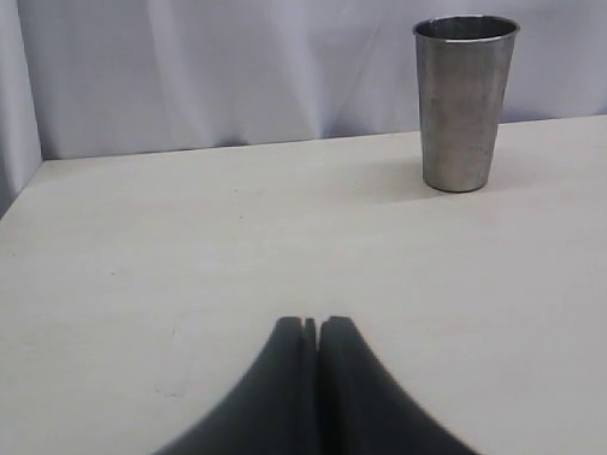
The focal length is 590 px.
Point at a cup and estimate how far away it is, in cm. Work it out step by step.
Pixel: (464, 101)
Edges: (466, 16), (466, 191)
Span in the image = 191 − 16 = 175 px
True span ≈ 16.2 cm
Depth = focal length × true span / span in the image = 590 × 16.2 / 175 = 54.6 cm
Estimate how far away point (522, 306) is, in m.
0.41
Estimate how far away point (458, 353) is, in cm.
37.5
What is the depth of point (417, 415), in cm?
8.0
